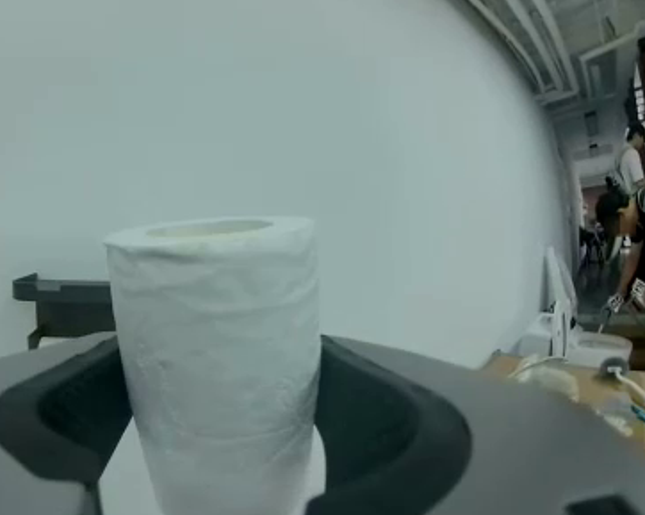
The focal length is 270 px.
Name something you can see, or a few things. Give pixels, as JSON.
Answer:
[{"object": "holder", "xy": [63, 307]}]

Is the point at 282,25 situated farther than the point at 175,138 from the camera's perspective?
Yes

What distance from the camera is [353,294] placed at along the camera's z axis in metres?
0.589

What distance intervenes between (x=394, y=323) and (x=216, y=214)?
0.498m

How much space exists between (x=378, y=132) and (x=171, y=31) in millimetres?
526

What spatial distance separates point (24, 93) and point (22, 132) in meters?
0.069

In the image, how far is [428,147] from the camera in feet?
2.608

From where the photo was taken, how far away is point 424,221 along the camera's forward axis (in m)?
0.760

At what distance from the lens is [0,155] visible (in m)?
0.177

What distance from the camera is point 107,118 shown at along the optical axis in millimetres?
274

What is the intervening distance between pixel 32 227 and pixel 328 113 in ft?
1.944

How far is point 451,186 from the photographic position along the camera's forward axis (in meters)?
0.877

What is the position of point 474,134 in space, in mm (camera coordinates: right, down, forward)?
(668, -473, 1057)

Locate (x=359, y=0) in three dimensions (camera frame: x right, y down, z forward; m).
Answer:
(0.182, -0.786, 0.646)

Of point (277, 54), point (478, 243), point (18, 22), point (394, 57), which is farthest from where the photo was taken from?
point (478, 243)

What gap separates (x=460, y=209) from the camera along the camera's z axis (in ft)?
2.987

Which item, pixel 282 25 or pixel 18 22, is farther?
pixel 282 25

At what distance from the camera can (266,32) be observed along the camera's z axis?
0.442 meters
